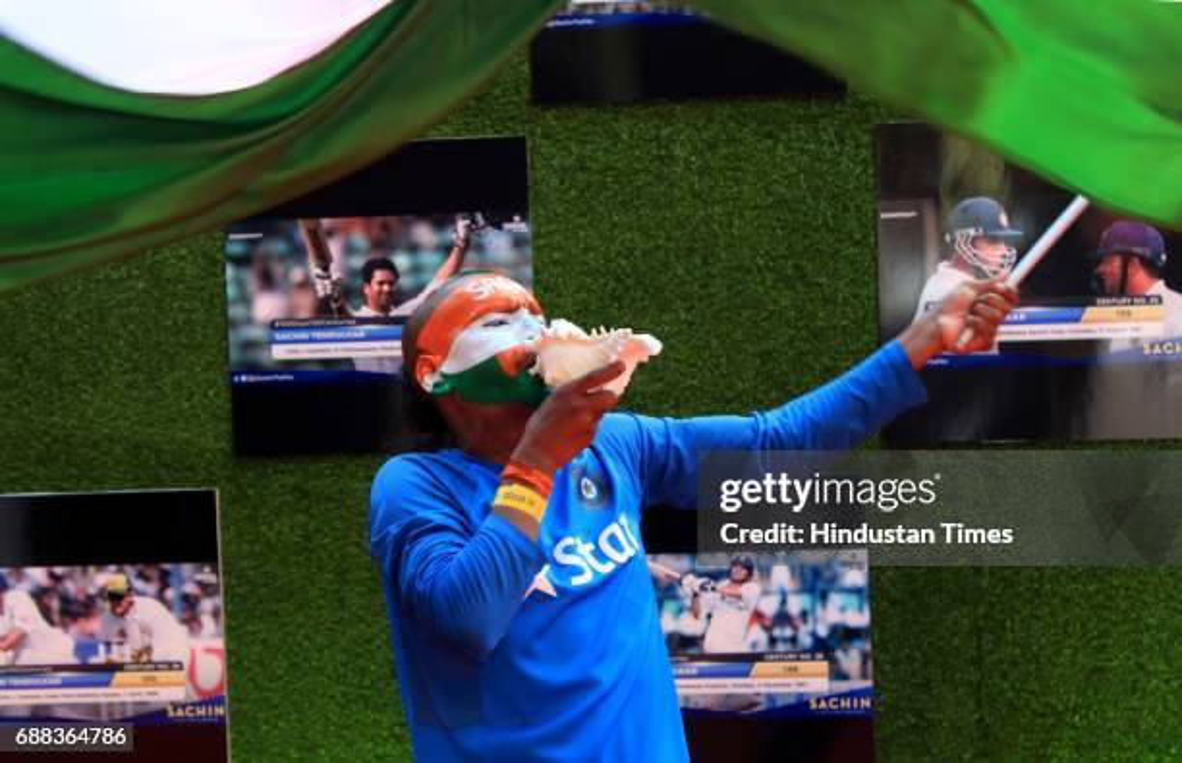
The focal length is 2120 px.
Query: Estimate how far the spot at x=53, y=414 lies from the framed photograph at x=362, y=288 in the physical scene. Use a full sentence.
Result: The vector from the framed photograph at x=362, y=288 to the spot at x=53, y=414 has a length of 65 cm.
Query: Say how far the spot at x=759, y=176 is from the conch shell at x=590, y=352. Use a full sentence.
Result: distance from the spot at x=759, y=176 to the conch shell at x=590, y=352 is roughly 90 cm
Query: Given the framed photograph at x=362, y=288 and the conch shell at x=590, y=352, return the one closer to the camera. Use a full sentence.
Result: Comparing the framed photograph at x=362, y=288 and the conch shell at x=590, y=352, the smaller distance from the camera belongs to the conch shell.
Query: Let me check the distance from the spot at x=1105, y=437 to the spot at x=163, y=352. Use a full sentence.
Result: The segment joining the spot at x=1105, y=437 and the spot at x=163, y=352 has a length of 162 cm.
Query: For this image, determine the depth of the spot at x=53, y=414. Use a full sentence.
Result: Looking through the camera, the spot at x=53, y=414 is about 376 cm away.
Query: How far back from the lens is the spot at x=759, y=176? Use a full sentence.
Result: The camera depth at the spot at x=759, y=176 is 359 cm.
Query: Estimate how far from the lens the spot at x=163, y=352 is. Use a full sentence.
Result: The estimated depth of the spot at x=163, y=352 from the camera is 373 cm.
